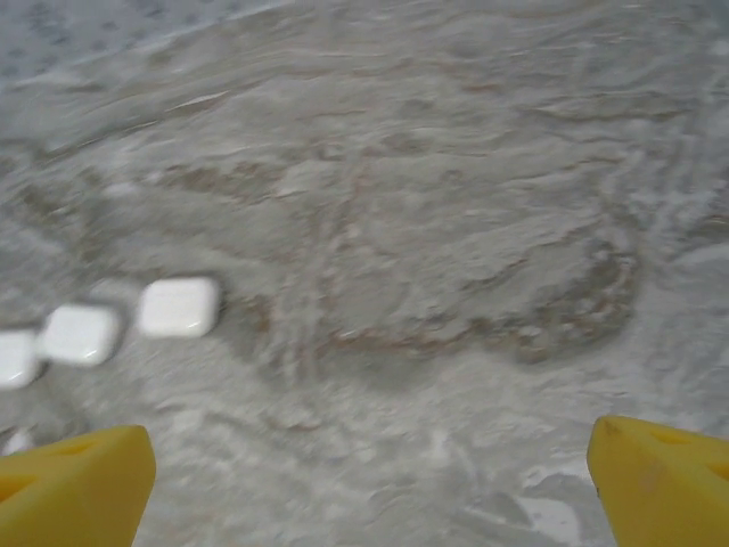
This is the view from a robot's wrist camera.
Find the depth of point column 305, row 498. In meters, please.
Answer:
0.268 m.
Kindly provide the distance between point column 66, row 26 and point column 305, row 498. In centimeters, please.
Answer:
55.0 cm.
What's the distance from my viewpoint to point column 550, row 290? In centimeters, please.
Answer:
29.2 cm.
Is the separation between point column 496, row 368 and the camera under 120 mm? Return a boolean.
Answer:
False
